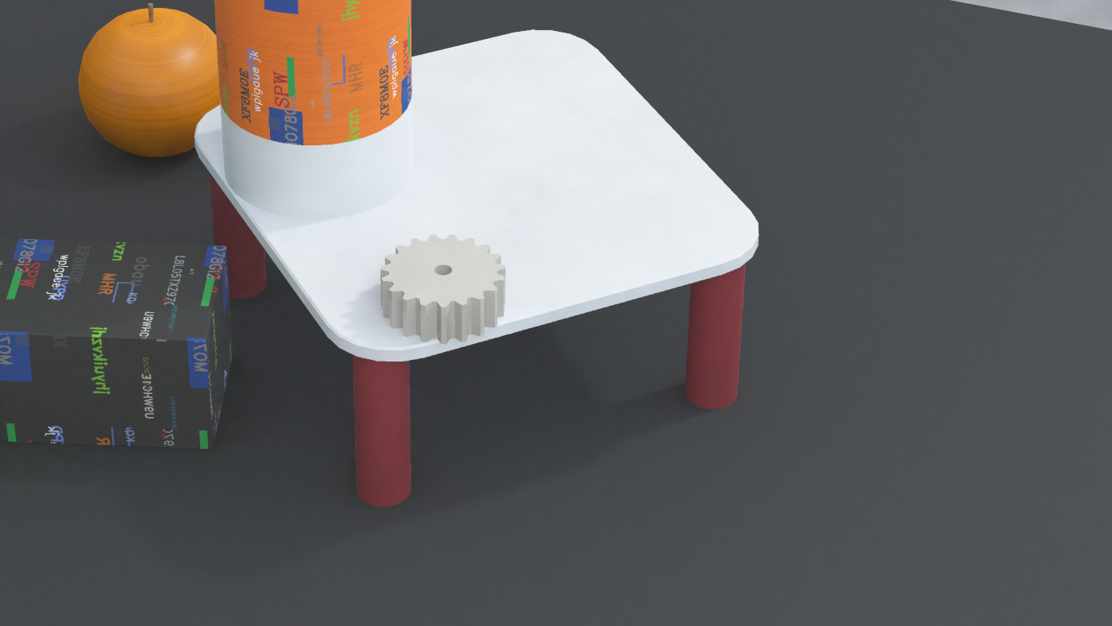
Q: Judging by the image, how wide do you think the gear is, in meters? Digits only.
A: 0.05
Q: what depth is the gear at
Use meters. Digits only.
A: 1.34
